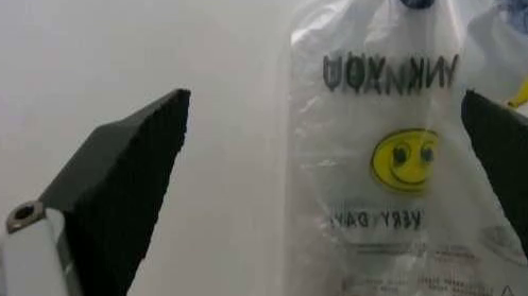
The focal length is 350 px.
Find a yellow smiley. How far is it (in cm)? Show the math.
Location: (402, 157)
Edges: (374, 151), (431, 164)
Span in pixels = √((431 − 374)² + (164 − 151)²) = 58 px
Actual span ≈ 7.7 cm
Depth = focal length × actual span ÷ span in pixels = 350 × 7.7 ÷ 58 = 46.5 cm
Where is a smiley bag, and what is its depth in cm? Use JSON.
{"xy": [402, 241], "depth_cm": 44.2}
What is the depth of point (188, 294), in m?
0.441
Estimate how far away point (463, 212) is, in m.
0.432
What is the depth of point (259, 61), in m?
0.434
